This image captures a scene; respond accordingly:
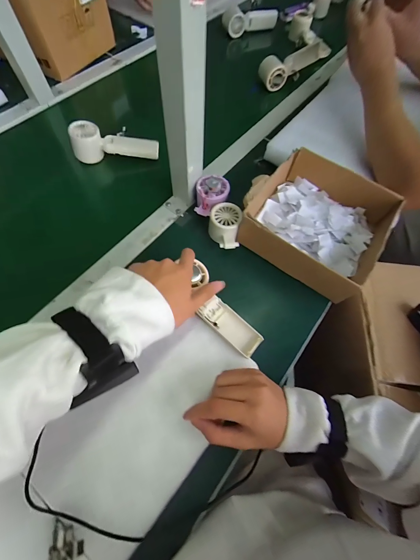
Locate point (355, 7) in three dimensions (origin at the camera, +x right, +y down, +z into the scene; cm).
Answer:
(26.1, -48.9, 45.8)

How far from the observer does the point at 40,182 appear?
28.41 inches

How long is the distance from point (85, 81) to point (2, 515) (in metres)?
0.84

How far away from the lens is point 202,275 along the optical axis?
0.36 meters

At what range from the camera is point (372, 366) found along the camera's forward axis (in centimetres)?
38.3

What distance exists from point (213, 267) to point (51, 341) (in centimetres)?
29.6

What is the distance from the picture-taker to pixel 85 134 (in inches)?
18.90

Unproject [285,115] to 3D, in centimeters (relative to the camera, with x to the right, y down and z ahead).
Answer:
(17.1, -37.6, 58.1)

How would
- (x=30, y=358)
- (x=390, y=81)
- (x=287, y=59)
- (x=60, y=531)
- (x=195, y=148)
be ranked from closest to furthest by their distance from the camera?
(x=30, y=358)
(x=60, y=531)
(x=195, y=148)
(x=390, y=81)
(x=287, y=59)

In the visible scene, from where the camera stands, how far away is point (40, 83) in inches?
21.65

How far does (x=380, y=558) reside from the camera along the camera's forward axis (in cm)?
22.2

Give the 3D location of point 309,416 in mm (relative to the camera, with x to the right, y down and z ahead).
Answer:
(117, 160, 300)

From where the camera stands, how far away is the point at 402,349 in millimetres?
423

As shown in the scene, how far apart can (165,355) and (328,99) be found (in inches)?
27.57

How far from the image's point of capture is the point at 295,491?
1.237 ft

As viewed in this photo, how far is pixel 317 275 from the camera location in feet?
1.25

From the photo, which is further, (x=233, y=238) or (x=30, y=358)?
(x=233, y=238)

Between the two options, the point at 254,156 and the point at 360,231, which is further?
the point at 254,156

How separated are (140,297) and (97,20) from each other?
0.78 meters

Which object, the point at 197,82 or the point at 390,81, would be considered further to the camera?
the point at 390,81

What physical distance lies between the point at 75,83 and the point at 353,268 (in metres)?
0.76

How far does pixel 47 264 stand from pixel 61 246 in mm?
65

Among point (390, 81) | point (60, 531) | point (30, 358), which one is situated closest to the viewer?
point (30, 358)
